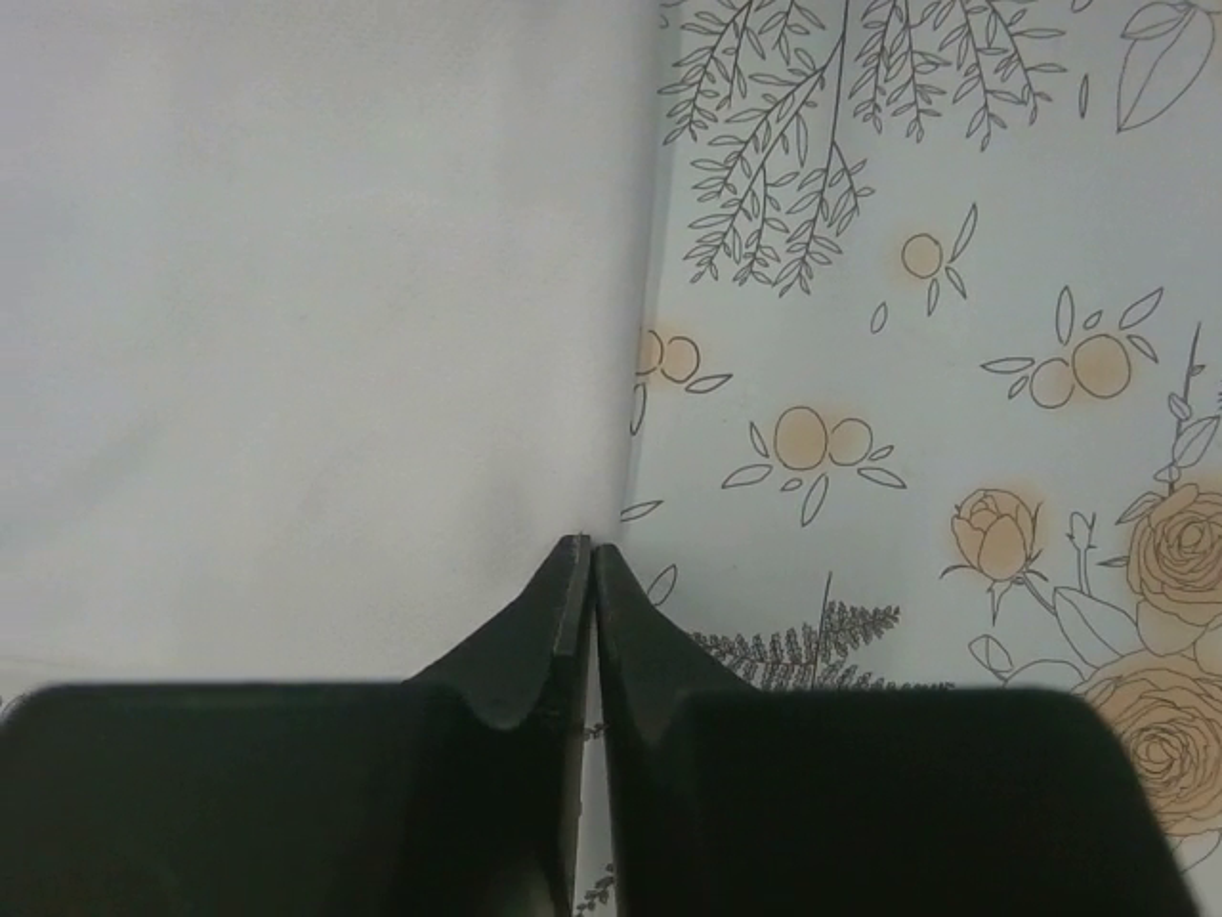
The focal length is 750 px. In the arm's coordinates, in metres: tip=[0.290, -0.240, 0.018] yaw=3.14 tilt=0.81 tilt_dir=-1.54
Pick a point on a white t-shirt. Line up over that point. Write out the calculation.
White t-shirt: pixel (306, 287)
Going straight down, the gripper lands at: (590, 551)
Error right in the image ≈ -0.058 m
Error up in the image ≈ 0.054 m
Image right, in the arm's axes = (cos(yaw), sin(yaw)) = (cos(3.14), sin(3.14)) = (-1.000, 0.002)
Image up, in the arm's axes = (-sin(yaw), cos(yaw)) = (-0.002, -1.000)
Move = error right * image right + error up * image up = -0.058 * (-1.000, 0.002) + 0.054 * (-0.002, -1.000) = (0.058, -0.054) m
New position = tip + move = (0.290, -0.240) + (0.058, -0.054) = (0.348, -0.294) m
Length of the move = sqrt(0.058^2 + (-0.054)^2) = 0.079 m
Lined up to begin with (within 0.02 m)? 0.079 >= 0.02, so no
